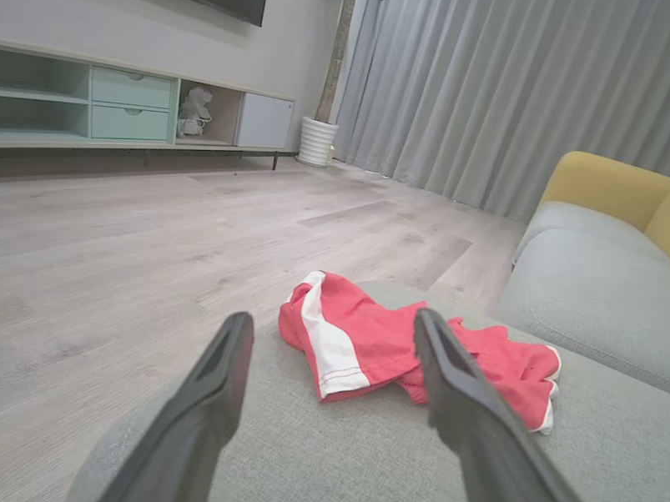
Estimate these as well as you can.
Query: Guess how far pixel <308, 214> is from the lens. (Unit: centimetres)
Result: 216.6 cm from the camera.
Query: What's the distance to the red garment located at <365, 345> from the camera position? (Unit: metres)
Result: Roughly 0.339 m.
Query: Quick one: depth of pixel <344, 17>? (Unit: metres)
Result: It's roughly 3.441 m from the lens.
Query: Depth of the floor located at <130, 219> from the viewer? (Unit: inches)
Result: Approximately 59.2 in.
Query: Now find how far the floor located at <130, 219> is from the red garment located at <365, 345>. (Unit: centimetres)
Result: Straight line: 141.6 cm.
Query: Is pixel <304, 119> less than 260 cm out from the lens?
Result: No
